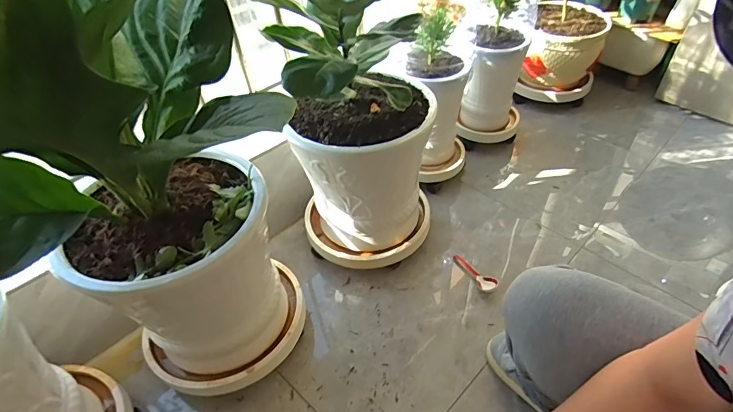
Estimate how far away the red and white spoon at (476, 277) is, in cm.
115.8
